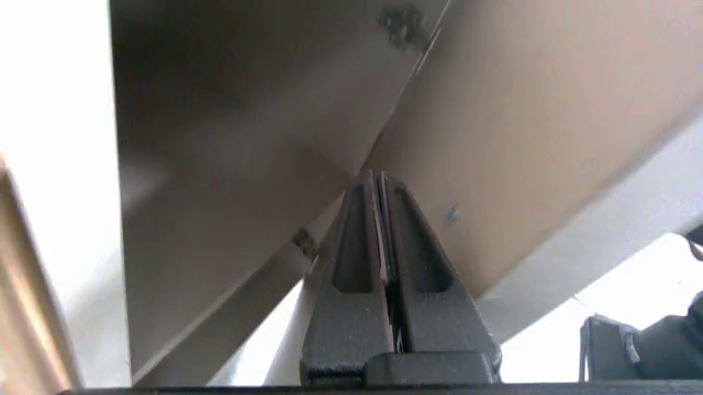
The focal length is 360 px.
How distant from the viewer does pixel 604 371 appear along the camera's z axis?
1.297 ft
